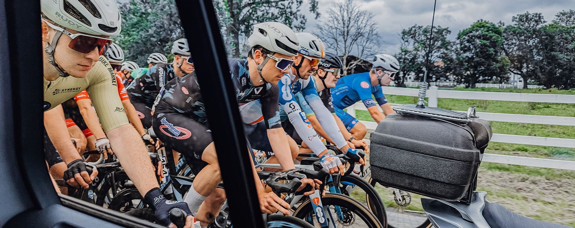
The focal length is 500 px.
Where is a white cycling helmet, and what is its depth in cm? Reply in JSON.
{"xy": [275, 38], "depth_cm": 241.8}
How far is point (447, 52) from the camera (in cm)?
260.4
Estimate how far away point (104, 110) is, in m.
1.878
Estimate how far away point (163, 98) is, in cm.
258.2
